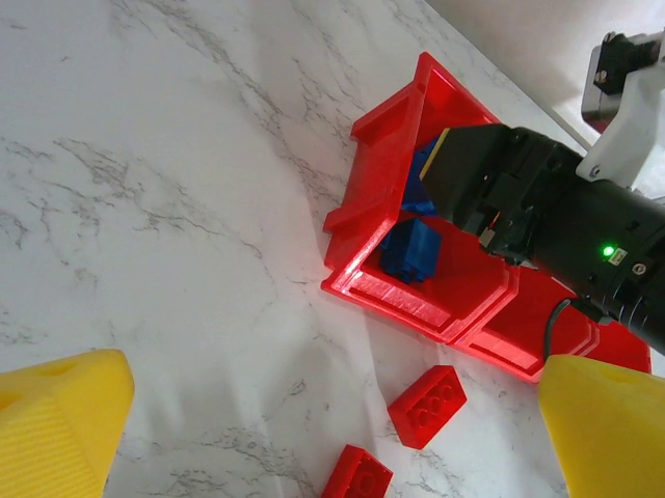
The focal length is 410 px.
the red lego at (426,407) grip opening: 3.7 cm
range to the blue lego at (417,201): 31.2 cm
